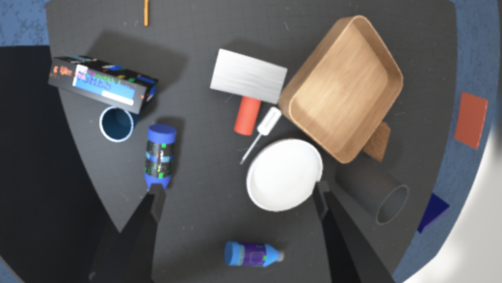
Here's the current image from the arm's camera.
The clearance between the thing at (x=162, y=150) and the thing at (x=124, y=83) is 4 cm.
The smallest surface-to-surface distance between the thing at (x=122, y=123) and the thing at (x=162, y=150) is 2 cm.
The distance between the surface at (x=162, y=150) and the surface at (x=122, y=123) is 8 cm.
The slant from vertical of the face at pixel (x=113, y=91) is 90 deg.
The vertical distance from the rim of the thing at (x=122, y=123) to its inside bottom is 6 cm.
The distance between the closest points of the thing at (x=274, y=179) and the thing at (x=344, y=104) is 1 cm.
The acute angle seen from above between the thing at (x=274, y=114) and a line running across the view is 55 deg.
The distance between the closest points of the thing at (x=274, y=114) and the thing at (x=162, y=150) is 11 cm.
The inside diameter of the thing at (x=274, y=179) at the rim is 14 cm.
